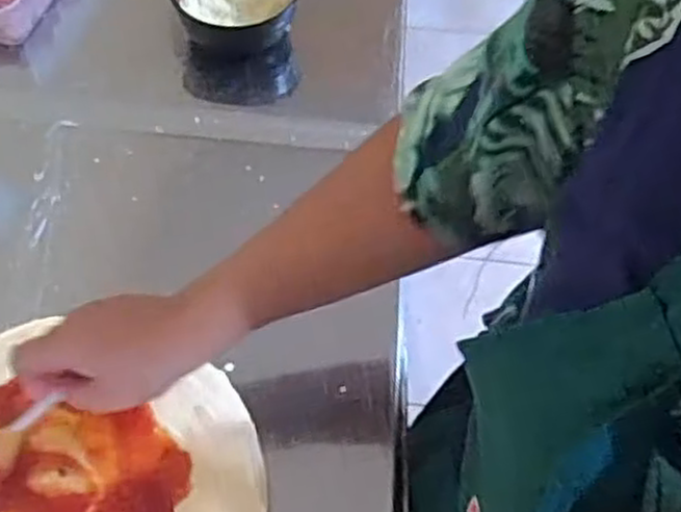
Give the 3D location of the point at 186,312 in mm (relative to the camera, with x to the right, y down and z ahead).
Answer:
(-100, 35, 502)

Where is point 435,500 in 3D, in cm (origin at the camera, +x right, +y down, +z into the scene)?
(5.8, 15.9, 55.1)

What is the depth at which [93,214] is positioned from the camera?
0.676 metres

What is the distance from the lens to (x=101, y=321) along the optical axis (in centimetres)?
51.3

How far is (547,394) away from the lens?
0.287 m

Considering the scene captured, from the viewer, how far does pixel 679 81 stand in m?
0.220

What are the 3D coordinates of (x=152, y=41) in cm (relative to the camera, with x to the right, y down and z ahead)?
(-22.1, -25.0, 88.6)

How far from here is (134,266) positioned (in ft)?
2.198

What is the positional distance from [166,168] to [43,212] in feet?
0.379

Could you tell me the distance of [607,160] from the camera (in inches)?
9.94

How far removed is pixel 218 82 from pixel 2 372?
39.7cm

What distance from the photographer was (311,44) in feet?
3.626

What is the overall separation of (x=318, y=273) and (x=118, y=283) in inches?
9.66

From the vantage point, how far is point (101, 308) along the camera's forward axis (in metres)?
0.523

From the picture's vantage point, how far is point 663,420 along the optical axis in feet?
0.749
